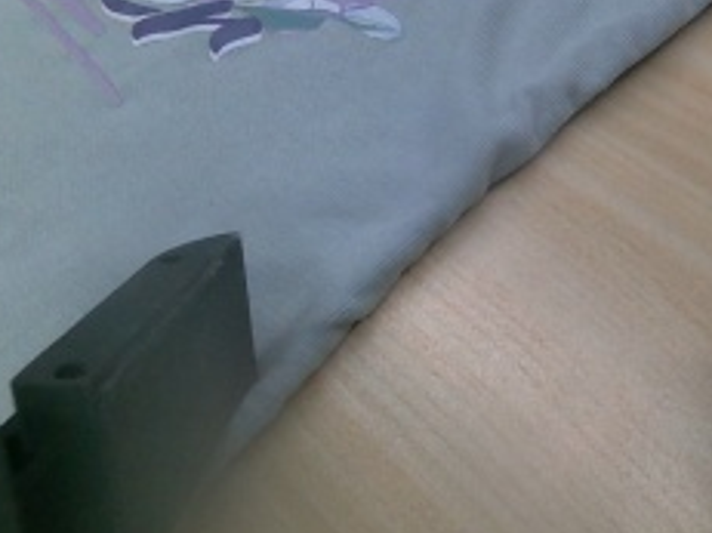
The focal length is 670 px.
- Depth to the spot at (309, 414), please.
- About 10.4 cm
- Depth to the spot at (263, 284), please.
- About 11.2 cm
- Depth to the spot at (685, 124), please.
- About 11.5 cm
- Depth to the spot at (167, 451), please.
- About 7.2 cm
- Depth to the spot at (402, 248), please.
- About 11.1 cm
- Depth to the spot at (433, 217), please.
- About 11.2 cm
